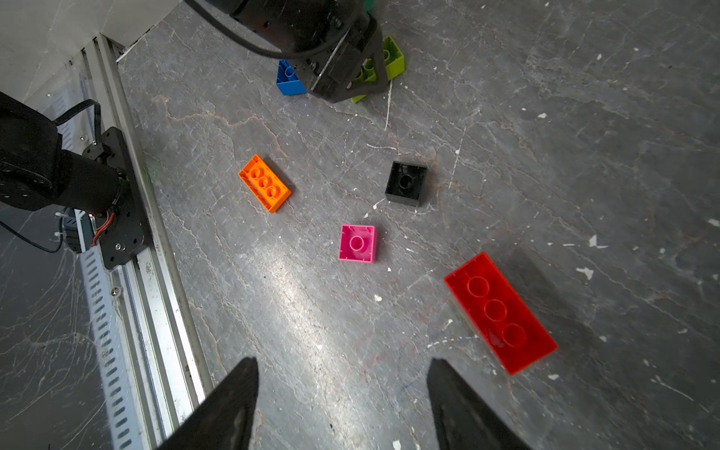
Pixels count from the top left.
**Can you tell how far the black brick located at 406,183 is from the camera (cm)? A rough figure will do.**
24

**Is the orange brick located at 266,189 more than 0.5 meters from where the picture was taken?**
Nope.

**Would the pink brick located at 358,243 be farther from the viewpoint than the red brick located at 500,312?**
Yep.

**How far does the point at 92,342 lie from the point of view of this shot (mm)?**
313

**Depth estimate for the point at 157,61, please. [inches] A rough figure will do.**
15

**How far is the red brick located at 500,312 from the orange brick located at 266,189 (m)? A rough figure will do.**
0.24

